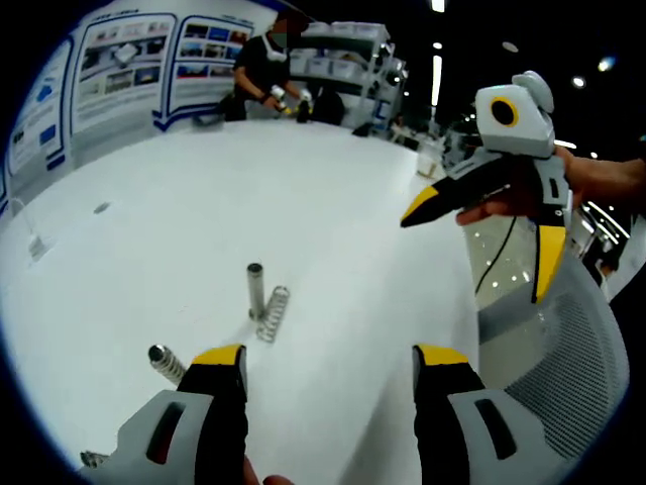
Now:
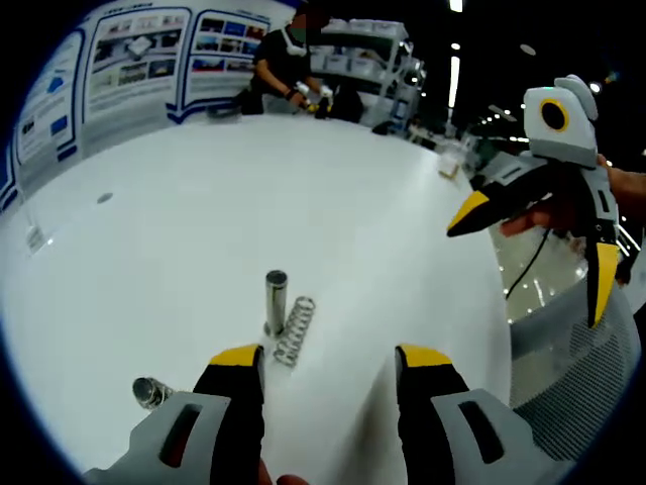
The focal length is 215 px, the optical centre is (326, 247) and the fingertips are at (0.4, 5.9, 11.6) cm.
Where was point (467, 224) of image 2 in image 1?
[419, 216]
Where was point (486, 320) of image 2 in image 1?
[452, 306]
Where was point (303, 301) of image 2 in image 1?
[279, 290]
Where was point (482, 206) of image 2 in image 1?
[432, 199]
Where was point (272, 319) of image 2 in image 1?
[254, 305]
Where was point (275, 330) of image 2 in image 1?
[257, 315]
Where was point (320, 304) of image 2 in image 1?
[294, 292]
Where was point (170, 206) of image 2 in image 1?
[163, 214]
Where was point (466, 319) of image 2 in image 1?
[432, 304]
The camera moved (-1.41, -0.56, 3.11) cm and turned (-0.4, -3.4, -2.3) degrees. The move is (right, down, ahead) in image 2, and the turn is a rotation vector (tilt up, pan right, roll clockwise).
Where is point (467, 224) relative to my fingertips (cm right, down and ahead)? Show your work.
Match in image 1: (419, 216)
Lens distortion: too large to triangulate
Depth ≈ 14.4 cm
Right of the camera ≈ 11.3 cm
Down from the camera ≈ -1.8 cm
Offset = (right, down, depth) - fingertips = (11.3, -1.8, 14.4) - (0.4, 5.9, 11.6) = (10.9, -7.7, 2.8) cm
Would closing now pinch that exact spot? no
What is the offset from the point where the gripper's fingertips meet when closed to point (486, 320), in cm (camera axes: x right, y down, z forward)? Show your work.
Match in image 1: (452, 306)
Lens distortion: too large to triangulate
Depth ≈ 18.1 cm
Right of the camera ≈ 17.9 cm
Down from the camera ≈ 8.2 cm
Offset = (right, down, depth) - fingertips = (17.9, 8.2, 18.1) - (0.4, 5.9, 11.6) = (17.5, 2.3, 6.5) cm
Would closing now pinch that exact spot? no
